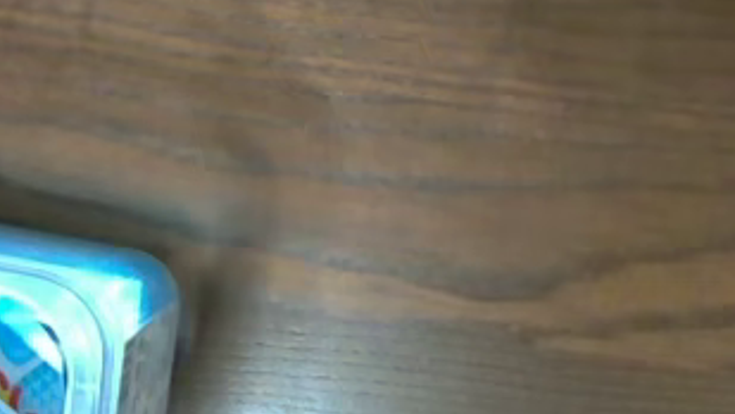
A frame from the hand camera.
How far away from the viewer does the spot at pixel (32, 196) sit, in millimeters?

274 mm

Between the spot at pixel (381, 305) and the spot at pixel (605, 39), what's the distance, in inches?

4.7 in

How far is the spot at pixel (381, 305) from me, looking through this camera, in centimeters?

26.8 cm

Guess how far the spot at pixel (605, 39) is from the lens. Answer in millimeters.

257 mm

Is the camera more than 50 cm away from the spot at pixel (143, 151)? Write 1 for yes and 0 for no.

0

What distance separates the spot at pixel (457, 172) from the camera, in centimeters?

26.3 cm

